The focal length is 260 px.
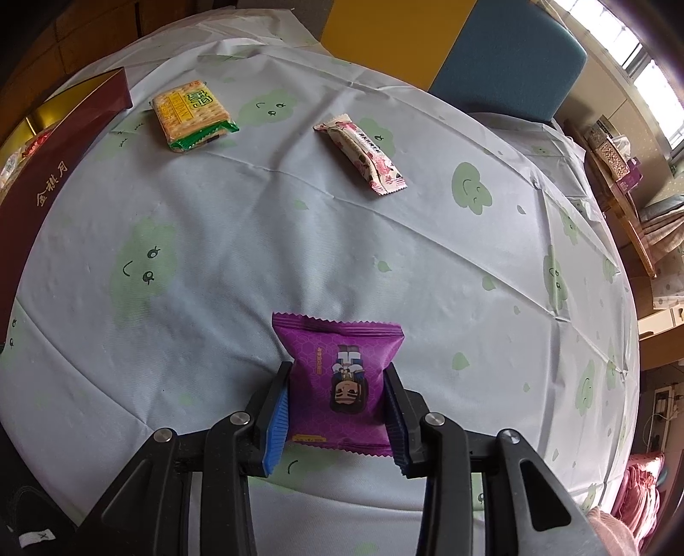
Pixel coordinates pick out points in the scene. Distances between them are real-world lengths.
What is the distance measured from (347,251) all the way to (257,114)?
14.7 cm

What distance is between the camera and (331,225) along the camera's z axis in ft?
0.501

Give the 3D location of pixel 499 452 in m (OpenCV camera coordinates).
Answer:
(0.050, 0.047, 0.059)

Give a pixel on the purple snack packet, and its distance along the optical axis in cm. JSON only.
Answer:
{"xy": [340, 377], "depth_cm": 9.6}

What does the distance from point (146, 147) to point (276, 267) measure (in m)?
0.157

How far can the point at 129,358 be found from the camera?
10.3 centimetres

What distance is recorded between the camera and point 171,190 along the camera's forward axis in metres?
0.136

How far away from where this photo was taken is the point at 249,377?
0.117m

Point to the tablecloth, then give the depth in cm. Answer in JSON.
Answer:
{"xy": [257, 257], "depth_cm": 13.7}

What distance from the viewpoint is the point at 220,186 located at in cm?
14.5

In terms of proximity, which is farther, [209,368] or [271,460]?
[209,368]

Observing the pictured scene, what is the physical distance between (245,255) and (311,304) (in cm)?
4.5

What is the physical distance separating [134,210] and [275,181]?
0.098 m

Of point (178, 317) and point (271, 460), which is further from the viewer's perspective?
point (178, 317)

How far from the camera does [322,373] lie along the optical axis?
0.097m

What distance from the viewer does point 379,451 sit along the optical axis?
3.83 inches

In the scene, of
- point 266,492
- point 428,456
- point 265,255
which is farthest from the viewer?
point 265,255

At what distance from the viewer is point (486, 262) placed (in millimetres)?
173

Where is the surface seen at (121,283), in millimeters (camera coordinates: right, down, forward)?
(-122, -8, 113)
